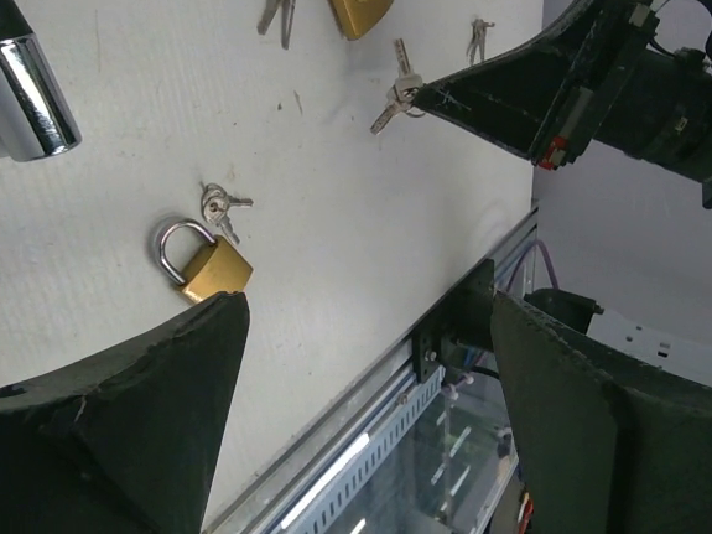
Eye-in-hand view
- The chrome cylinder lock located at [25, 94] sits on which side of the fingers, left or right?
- Left
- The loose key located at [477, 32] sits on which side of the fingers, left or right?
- Right
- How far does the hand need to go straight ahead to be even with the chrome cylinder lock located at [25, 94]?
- 5.9 cm
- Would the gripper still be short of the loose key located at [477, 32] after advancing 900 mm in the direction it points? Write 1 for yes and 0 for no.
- 0
